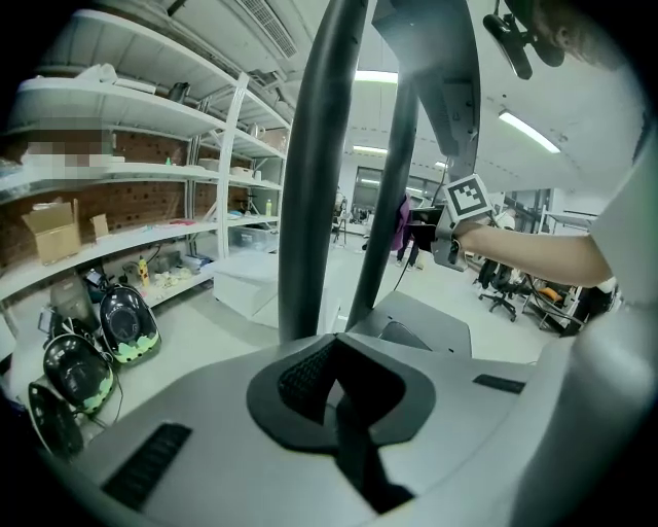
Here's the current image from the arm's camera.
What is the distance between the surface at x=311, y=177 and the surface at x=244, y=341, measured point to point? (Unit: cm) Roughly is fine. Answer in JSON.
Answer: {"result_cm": 107}
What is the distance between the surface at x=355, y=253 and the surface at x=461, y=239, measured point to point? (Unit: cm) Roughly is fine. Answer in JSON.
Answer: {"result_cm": 302}
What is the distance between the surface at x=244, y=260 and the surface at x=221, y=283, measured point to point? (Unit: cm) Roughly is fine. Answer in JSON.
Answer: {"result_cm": 26}
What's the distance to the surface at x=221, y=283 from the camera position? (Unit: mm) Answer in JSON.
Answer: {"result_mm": 1014}
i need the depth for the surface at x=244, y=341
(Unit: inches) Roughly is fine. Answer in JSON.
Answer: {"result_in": 33}
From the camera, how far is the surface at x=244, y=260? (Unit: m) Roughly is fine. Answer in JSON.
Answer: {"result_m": 1.19}
